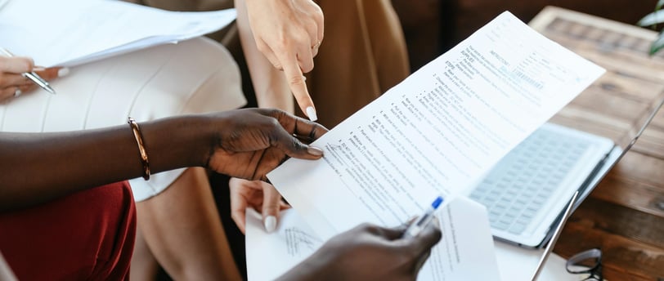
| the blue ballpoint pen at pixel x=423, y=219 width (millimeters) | 10 |
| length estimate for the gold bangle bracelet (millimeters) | 65 |
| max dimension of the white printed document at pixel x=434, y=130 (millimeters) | 297 |
